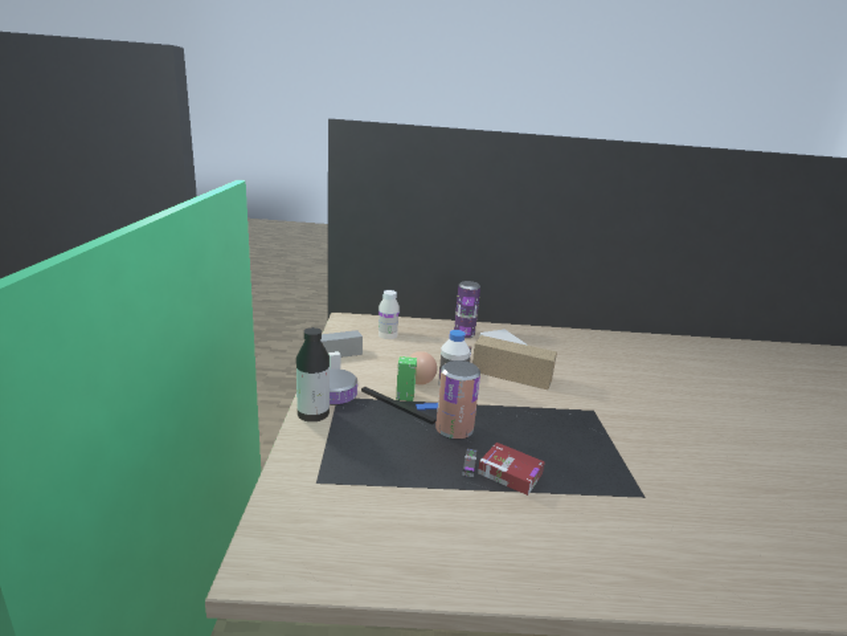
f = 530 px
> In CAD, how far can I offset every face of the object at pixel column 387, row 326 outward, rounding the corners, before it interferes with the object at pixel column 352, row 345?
around 82mm
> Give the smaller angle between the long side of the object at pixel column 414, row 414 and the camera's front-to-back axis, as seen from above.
around 56°
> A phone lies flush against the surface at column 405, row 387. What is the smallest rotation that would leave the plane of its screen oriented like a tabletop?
around 90°
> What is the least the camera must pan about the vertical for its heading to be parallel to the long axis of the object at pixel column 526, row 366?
around 70°
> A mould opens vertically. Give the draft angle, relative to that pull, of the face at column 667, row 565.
around 90°
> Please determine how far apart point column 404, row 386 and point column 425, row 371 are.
around 59mm
